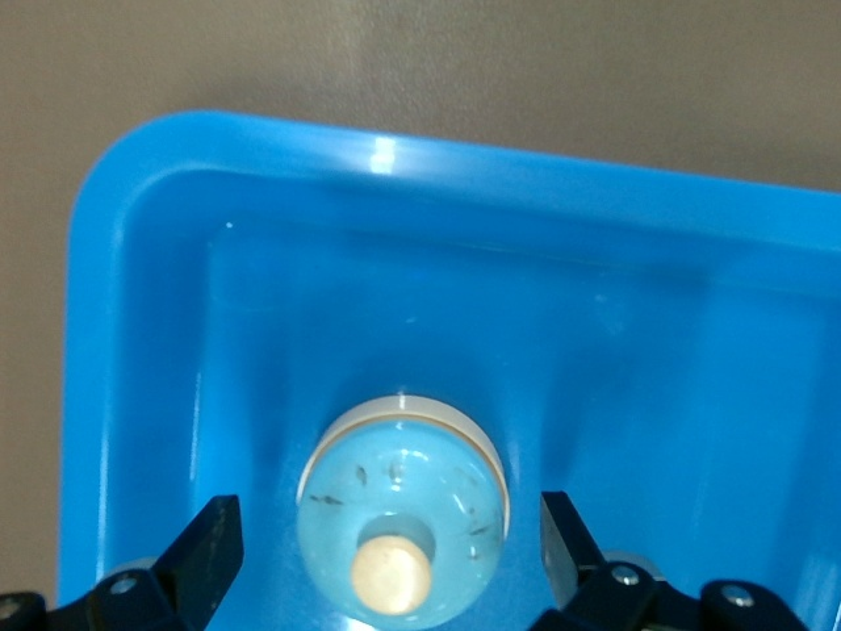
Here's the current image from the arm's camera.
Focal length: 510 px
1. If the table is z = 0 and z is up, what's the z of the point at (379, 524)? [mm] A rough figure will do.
40 mm
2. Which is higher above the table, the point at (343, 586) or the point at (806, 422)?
The point at (343, 586)
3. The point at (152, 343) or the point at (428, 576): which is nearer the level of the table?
The point at (152, 343)
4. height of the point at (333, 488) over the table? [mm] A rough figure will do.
34 mm
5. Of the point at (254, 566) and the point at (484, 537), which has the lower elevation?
The point at (254, 566)
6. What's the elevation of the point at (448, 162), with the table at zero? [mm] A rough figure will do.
30 mm
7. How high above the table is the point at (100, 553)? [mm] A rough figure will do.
33 mm
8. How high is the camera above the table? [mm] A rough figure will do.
158 mm
